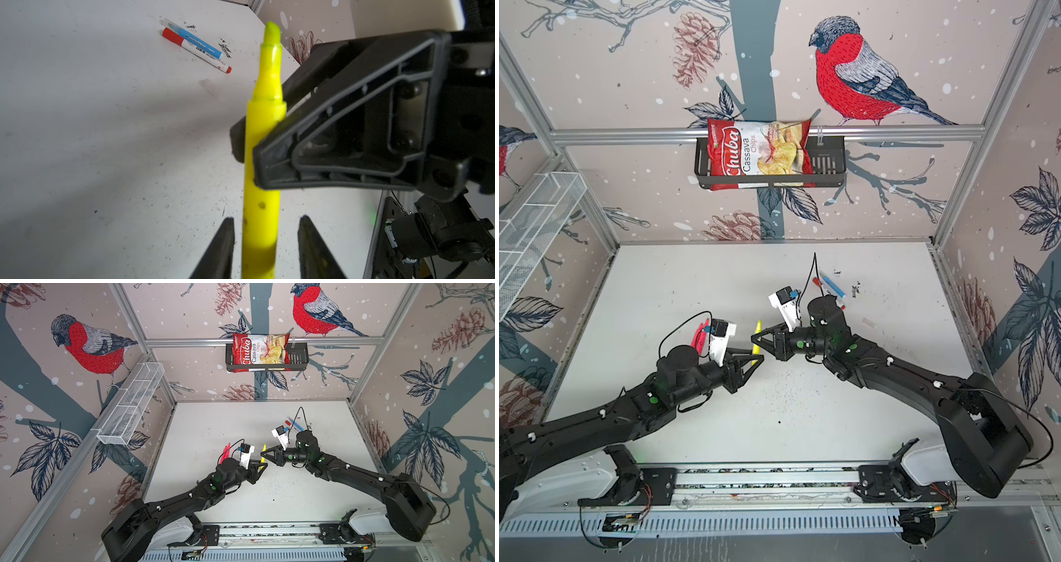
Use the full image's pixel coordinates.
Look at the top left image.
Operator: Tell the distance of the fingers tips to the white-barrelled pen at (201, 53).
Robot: 14.6 inches
